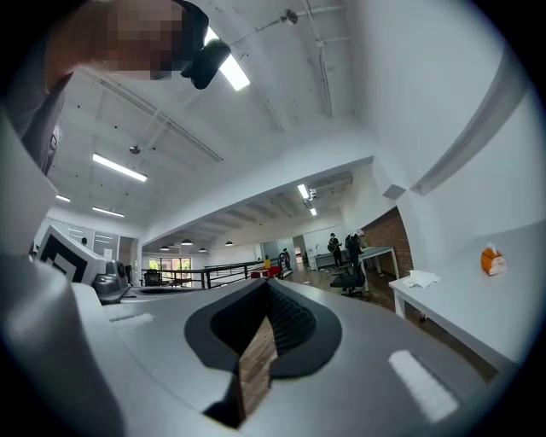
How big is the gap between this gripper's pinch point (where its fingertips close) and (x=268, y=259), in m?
4.369

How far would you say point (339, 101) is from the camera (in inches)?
62.48

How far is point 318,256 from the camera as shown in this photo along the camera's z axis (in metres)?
6.031

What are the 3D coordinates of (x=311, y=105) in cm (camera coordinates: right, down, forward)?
(75.1, -197.7, 185.5)

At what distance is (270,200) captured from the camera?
5202mm

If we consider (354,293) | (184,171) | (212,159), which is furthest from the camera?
(184,171)

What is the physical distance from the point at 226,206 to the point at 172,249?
5381 mm

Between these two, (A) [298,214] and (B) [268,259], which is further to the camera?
(A) [298,214]

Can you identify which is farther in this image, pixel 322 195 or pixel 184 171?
pixel 322 195

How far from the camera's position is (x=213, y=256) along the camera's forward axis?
5836mm

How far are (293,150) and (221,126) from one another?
148.9cm

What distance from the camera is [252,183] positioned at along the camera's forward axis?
2320 millimetres

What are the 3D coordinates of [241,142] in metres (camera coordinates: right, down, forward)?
(-0.633, -1.597, 2.586)

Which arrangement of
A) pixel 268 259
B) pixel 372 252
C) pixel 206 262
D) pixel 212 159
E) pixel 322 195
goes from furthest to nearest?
pixel 206 262
pixel 322 195
pixel 268 259
pixel 212 159
pixel 372 252

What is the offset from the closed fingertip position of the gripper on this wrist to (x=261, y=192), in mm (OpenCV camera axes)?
(-150, -432, 2094)

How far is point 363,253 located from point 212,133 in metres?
4.299

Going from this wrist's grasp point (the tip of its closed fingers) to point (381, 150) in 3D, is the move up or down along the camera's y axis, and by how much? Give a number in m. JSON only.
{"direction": "up", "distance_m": 0.972}

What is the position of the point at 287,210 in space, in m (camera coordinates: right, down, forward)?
(0.835, -0.186, 6.083)

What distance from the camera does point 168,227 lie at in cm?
342.3

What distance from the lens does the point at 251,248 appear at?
5.880 metres

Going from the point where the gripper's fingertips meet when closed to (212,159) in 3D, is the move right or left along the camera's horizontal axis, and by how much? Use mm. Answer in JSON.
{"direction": "left", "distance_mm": 1414}

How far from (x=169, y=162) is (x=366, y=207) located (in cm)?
537.9

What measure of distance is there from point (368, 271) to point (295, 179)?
393.0cm

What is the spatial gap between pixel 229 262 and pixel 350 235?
5.326m

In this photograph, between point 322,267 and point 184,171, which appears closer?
point 184,171

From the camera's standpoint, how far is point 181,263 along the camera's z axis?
5.302 metres

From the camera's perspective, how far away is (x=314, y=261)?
6065 millimetres
